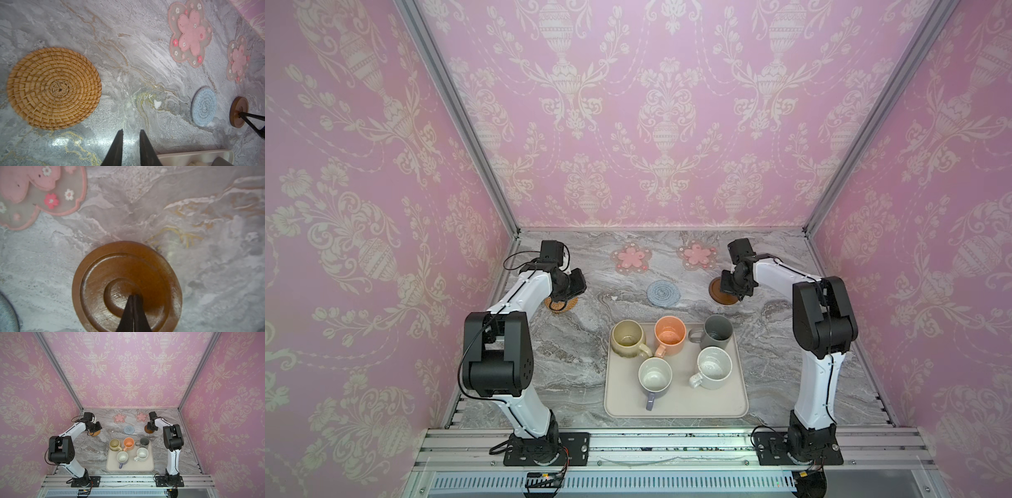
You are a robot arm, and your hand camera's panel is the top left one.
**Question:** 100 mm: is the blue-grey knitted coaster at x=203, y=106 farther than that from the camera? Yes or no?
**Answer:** yes

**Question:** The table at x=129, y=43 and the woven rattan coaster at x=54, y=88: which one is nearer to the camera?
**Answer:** the woven rattan coaster

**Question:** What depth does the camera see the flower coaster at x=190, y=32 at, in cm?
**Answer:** 22.4 cm

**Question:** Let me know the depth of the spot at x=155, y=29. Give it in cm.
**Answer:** 18.9 cm

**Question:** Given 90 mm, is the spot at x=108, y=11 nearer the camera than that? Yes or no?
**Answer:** no

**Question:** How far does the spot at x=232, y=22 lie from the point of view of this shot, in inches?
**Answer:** 11.5 in

